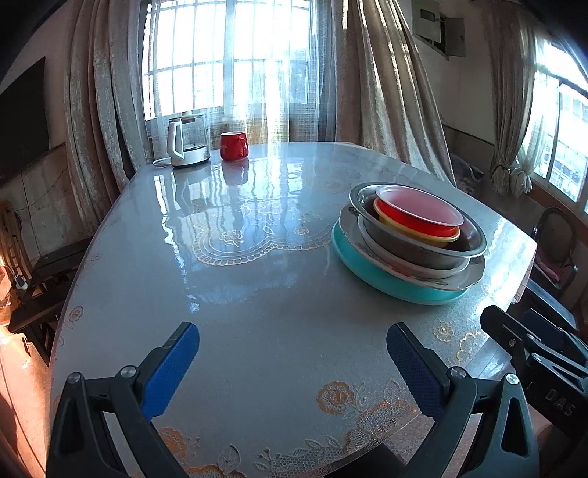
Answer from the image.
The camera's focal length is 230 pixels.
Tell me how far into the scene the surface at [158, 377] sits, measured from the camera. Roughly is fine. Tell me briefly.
The camera is separated from the surface at [158, 377] by 7 cm.
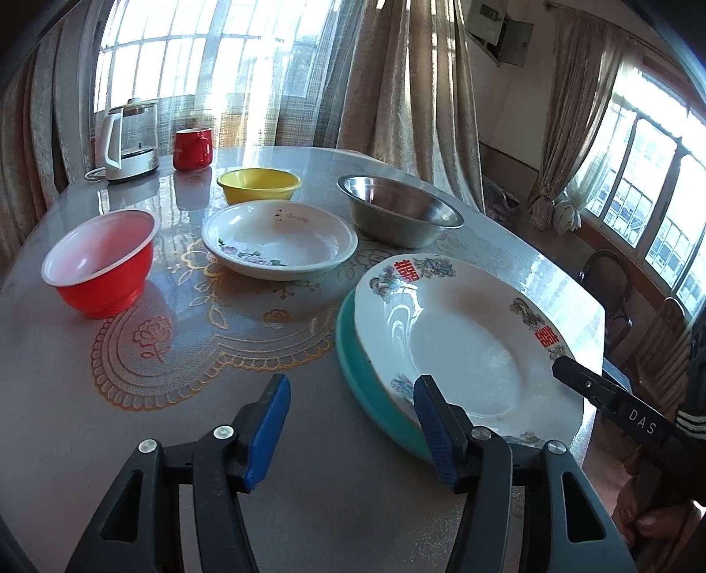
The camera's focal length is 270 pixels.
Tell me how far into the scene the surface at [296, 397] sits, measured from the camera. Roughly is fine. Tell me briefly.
The camera is separated from the surface at [296, 397] by 16 cm.
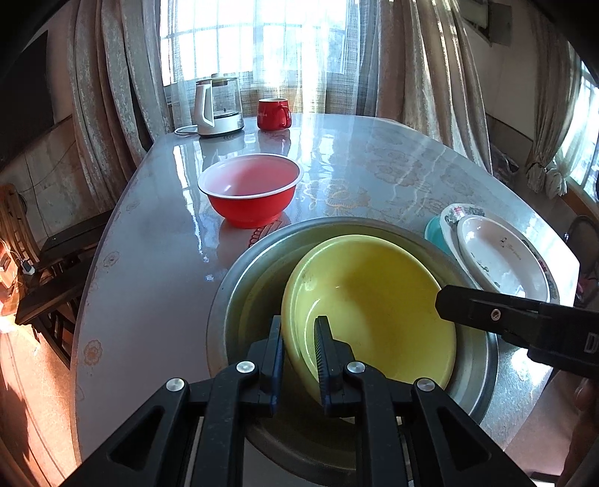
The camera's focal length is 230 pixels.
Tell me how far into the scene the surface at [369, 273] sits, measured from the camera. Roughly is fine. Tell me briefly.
The camera is separated from the surface at [369, 273] by 15 cm.
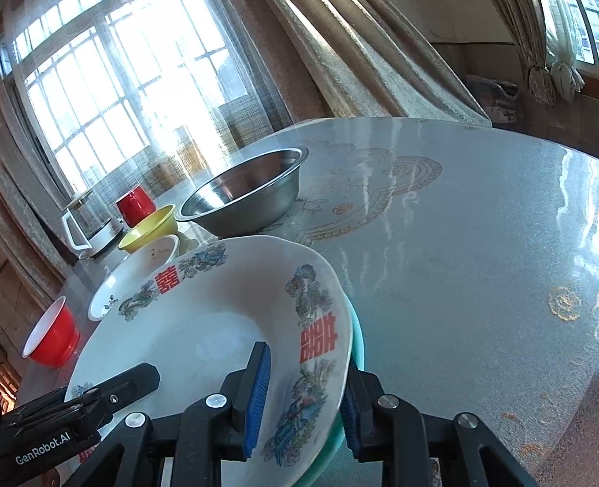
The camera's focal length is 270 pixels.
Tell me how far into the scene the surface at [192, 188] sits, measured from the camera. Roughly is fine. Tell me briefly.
The camera is separated from the surface at [192, 188] by 66 cm.
